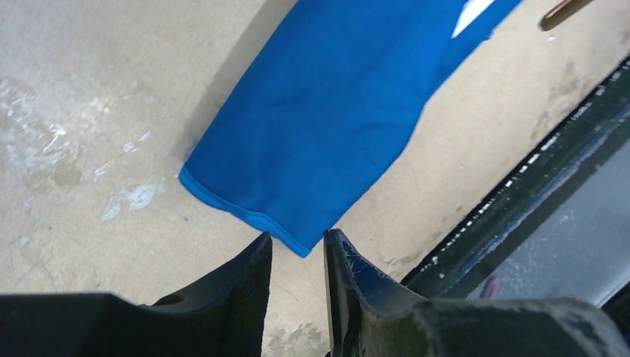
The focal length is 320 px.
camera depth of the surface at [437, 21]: 16.6 centimeters
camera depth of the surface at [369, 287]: 8.4 centimeters
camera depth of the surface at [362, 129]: 19.7 centimeters
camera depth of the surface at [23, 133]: 14.9 centimeters
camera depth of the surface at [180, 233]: 20.7 centimeters
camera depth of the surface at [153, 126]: 17.0 centimeters
